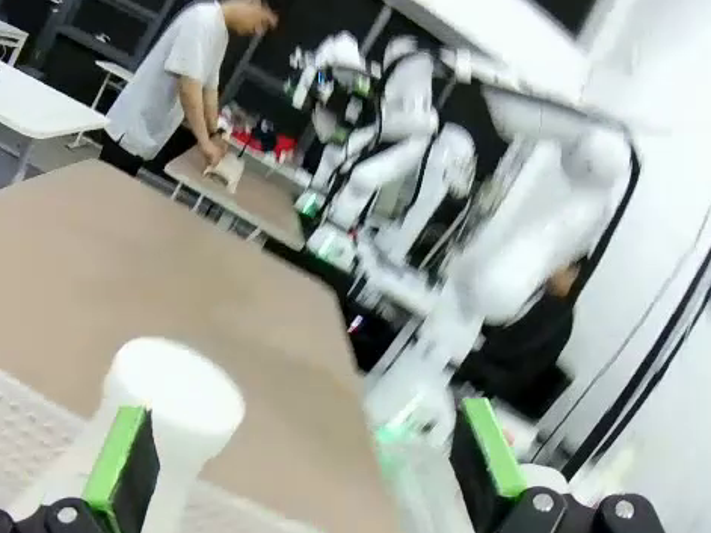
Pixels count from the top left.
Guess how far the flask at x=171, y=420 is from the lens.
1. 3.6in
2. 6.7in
2.
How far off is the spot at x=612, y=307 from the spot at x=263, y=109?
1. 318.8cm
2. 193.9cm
1.
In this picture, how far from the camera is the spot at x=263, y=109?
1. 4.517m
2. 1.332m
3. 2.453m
1.
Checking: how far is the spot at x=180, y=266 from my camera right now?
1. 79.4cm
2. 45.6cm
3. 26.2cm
1.
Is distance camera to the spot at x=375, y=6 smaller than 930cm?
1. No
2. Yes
2.
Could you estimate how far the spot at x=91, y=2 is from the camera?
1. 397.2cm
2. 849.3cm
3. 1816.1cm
1.
